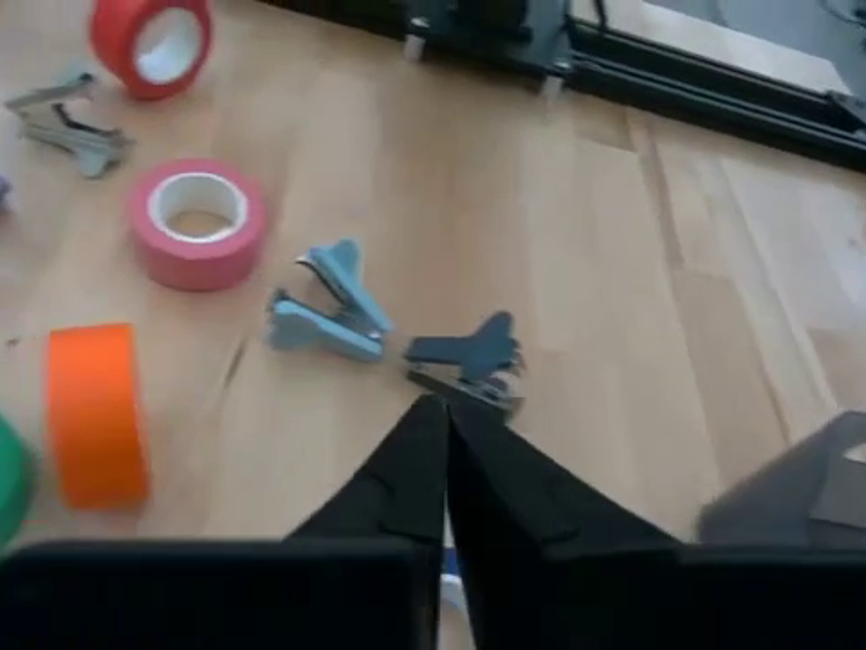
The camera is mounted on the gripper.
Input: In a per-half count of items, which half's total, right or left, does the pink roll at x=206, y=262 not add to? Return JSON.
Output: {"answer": "right"}
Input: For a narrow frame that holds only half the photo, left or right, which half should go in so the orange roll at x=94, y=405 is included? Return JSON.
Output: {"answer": "left"}
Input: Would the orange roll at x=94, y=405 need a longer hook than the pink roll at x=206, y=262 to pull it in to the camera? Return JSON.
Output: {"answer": "no"}
